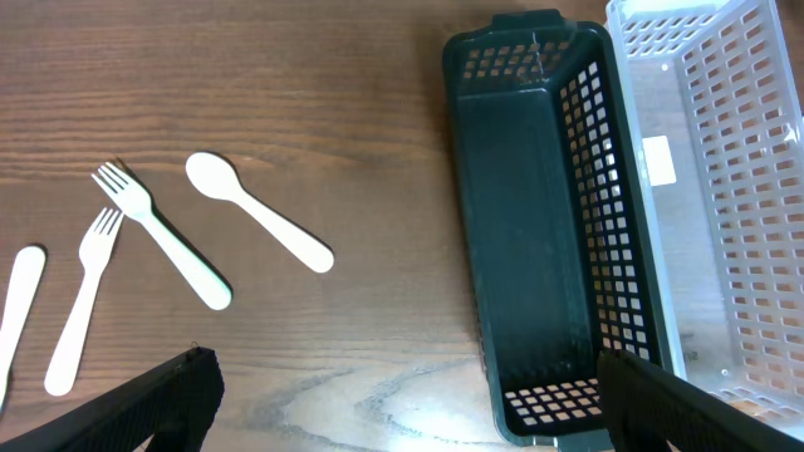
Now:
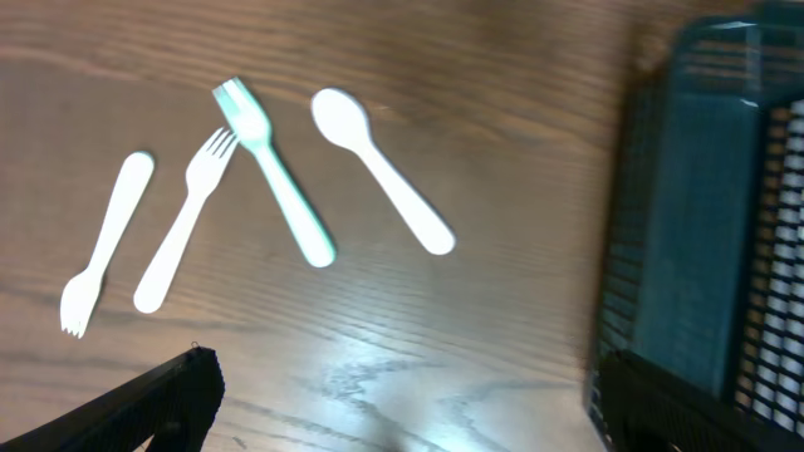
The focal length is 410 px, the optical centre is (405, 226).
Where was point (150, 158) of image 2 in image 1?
[40, 250]
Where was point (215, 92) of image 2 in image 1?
[95, 177]
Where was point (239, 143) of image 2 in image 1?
[125, 217]
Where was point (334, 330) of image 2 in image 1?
[246, 365]
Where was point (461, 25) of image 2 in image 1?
[300, 78]
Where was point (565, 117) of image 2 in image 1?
[404, 132]
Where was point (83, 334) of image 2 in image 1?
out of view
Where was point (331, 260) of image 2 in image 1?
[229, 301]
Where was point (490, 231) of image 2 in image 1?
[364, 241]
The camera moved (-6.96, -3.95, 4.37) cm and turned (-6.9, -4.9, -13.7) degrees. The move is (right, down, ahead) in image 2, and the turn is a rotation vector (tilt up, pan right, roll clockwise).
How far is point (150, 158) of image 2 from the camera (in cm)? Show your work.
In image 1: (40, 250)
Lens distortion: small
With the camera's turn undone = (40, 250) rotated by (6.9, 4.9, 13.7) degrees = (104, 123)
Shift in x = 104 − 150 = -46 px
Pixels from centre = 104 − 405 = -301 px
Depth = (focal length × move right − pixels from centre × move ahead) ÷ shift = (410 × (-6.96) − (-301) × 4.37) ÷ (-46) = (-2853.6 − (-1315.37)) ÷ (-46) = -1538.23 ÷ (-46) = 33.4 cm
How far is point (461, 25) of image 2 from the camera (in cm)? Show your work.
In image 1: (300, 78)
Lens distortion: small
With the camera's turn undone = (300, 78) rotated by (6.9, 4.9, 13.7) degrees = (377, 5)
Shift in x = 377 − 461 = -84 px
Pixels from centre = 377 − 405 = -28 px
Depth = (focal length × move right − pixels from centre × move ahead) ÷ shift = (410 × (-6.96) − (-28) × 4.37) ÷ (-84) = (-2853.6 − (-122.36)) ÷ (-84) = -2731.24 ÷ (-84) = 32.5 cm
